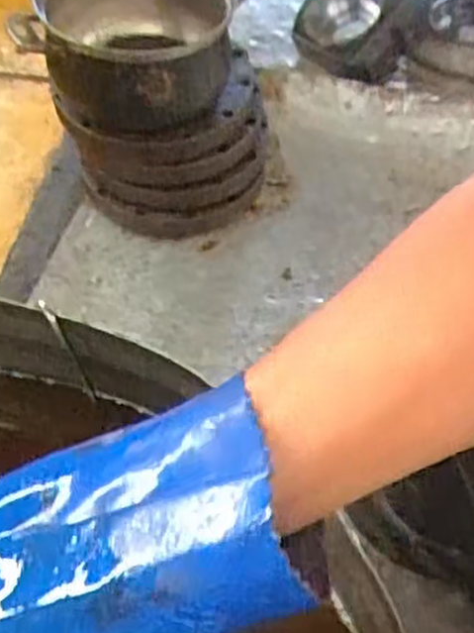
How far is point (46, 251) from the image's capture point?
1069 mm

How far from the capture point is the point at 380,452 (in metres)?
0.274

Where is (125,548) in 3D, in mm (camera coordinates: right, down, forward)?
(-33, 68, 230)

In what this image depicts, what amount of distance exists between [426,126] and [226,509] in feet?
3.661

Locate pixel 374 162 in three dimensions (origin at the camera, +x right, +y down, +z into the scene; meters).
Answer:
(0.215, -0.240, 1.222)

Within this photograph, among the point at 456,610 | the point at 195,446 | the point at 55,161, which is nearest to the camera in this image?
the point at 195,446

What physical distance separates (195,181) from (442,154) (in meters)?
0.419

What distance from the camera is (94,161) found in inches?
41.00

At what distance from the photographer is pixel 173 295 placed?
103.8 cm

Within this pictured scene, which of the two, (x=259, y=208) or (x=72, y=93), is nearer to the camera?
(x=72, y=93)

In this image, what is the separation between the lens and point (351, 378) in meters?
0.263

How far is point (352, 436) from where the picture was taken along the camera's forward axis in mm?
266

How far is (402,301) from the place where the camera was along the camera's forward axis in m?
0.268

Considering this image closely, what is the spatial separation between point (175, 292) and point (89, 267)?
0.126m

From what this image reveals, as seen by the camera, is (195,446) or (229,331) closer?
(195,446)

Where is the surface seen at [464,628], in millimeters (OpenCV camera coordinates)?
(220, 301, 748)

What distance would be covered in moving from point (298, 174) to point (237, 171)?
0.154 metres

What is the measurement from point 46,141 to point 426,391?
3.568 ft

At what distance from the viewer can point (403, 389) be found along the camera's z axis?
264 mm

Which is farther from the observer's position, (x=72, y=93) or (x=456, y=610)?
(x=72, y=93)

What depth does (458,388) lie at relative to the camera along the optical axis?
10.60 inches

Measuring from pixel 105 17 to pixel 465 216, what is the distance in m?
0.967

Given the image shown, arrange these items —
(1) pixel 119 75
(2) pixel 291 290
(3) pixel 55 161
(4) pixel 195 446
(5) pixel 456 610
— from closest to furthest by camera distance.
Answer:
(4) pixel 195 446 → (5) pixel 456 610 → (1) pixel 119 75 → (2) pixel 291 290 → (3) pixel 55 161
